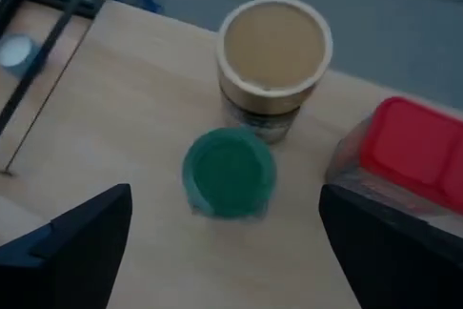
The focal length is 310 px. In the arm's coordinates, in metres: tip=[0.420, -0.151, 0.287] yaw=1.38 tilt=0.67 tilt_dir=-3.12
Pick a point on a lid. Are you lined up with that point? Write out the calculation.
Lid: at (228, 165)
Where the gripper would land, going straight down: (231, 205)
Error right in the image ≈ -0.001 m
Error up in the image ≈ 0.019 m
Image right, in the arm's axes = (cos(yaw), sin(yaw)) = (cos(1.38), sin(1.38)) = (0.190, 0.982)
Image up, in the arm's axes = (-sin(yaw), cos(yaw)) = (-0.982, 0.190)
Move = error right × image right + error up × image up = -0.001 × (0.190, 0.982) + 0.019 × (-0.982, 0.190) = (-0.019, 0.003) m
Goal = tip + move = (0.420, -0.151) + (-0.019, 0.003) = (0.401, -0.148) m
Distance to move = √((-0.019)² + 0.003²) = 0.019 m
Lined up (within 0.02 m)? 0.019 < 0.02, so yes
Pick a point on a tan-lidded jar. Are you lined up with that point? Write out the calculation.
Tan-lidded jar: at (274, 46)
Where the gripper would land, going straight down: (231, 205)
Error right in the image ≈ 0.025 m
Error up in the image ≈ 0.080 m
Image right, in the arm's axes = (cos(yaw), sin(yaw)) = (cos(1.38), sin(1.38)) = (0.190, 0.982)
Image up, in the arm's axes = (-sin(yaw), cos(yaw)) = (-0.982, 0.190)
Move = error right × image right + error up × image up = 0.025 × (0.190, 0.982) + 0.080 × (-0.982, 0.190) = (-0.074, 0.040) m
Goal = tip + move = (0.420, -0.151) + (-0.074, 0.040) = (0.346, -0.111) m
Distance to move = √((-0.074)² + 0.040²) = 0.084 m
Lined up (within 0.02 m)? 0.084 ≥ 0.02, so no
